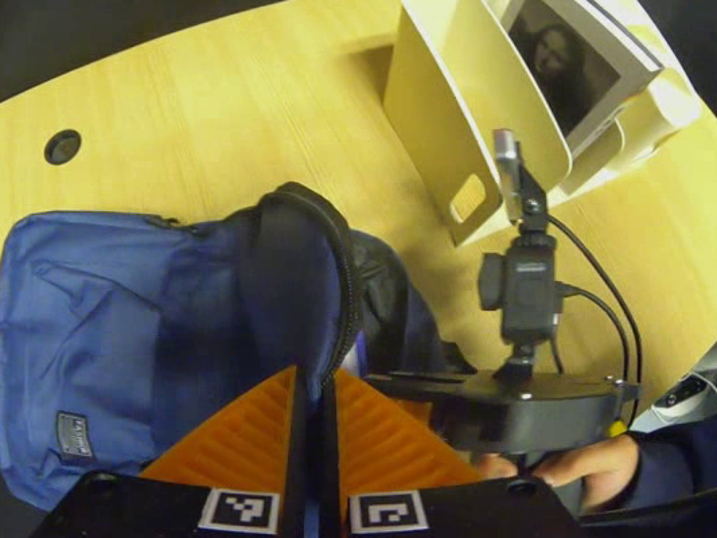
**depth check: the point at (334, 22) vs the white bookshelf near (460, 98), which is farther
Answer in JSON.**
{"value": "point at (334, 22)"}

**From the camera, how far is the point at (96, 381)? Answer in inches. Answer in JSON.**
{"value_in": 11.1}

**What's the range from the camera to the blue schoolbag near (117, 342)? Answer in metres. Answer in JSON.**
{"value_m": 0.297}

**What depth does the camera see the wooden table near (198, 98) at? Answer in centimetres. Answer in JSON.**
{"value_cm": 49.0}

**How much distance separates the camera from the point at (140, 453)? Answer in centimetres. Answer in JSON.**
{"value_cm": 28.4}

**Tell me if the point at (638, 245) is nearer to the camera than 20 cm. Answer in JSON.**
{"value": false}

